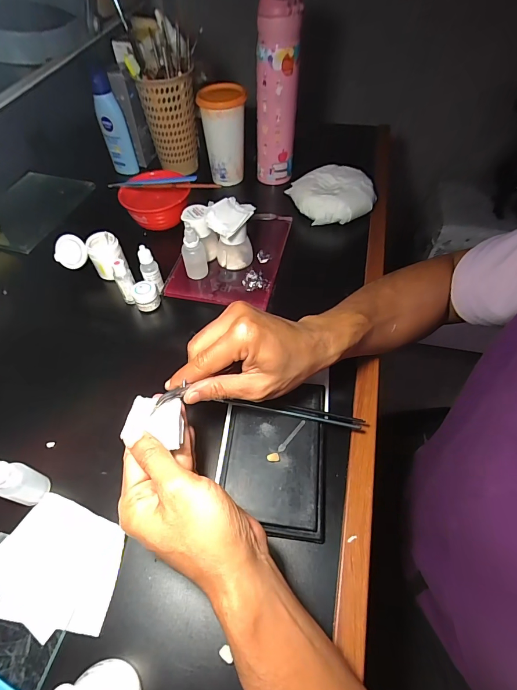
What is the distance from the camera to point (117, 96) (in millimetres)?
622

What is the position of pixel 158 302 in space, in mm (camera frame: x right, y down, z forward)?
(-138, -52, 460)

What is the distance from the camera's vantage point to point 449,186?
1140 millimetres

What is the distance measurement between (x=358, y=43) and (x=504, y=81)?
438 mm

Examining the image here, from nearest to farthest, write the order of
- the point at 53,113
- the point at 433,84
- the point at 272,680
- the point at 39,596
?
1. the point at 272,680
2. the point at 39,596
3. the point at 53,113
4. the point at 433,84

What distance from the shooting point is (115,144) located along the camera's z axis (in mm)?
644

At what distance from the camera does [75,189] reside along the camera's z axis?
641 mm

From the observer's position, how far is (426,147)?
1.05 m

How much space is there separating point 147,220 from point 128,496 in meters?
0.43

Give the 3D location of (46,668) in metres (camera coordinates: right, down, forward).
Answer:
(-0.165, 0.250, 0.220)

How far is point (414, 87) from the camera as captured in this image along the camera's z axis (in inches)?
35.15

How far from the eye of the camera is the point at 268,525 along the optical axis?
27.7cm

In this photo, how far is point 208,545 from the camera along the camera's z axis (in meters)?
0.19

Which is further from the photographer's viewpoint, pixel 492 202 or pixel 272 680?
pixel 492 202

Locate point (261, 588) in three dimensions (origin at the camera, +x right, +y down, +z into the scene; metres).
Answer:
(0.001, 0.149, 0.186)

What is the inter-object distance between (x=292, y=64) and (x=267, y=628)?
2.106 feet

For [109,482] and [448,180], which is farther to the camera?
[448,180]

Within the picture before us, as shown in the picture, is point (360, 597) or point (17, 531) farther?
point (17, 531)

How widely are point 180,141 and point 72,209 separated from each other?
224 millimetres

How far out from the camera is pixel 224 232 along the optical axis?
440 millimetres

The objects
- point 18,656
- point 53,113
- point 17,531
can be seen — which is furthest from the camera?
point 53,113

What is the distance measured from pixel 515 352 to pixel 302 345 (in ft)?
0.60

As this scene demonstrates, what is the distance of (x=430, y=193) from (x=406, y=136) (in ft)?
0.74
